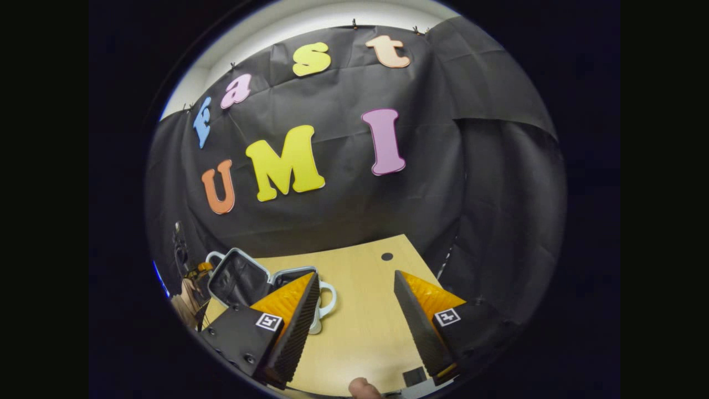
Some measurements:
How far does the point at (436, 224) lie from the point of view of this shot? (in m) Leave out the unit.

0.769

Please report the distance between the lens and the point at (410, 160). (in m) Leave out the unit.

0.702

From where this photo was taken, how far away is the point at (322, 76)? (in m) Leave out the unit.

0.580

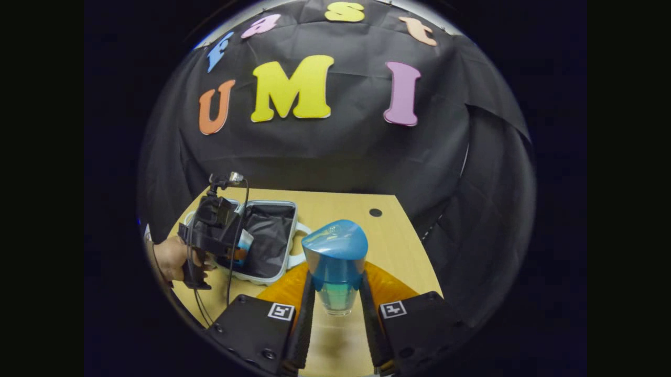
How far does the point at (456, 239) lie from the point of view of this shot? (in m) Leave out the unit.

0.574

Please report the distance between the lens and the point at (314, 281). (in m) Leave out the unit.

0.087

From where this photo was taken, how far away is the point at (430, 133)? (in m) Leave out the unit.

0.588

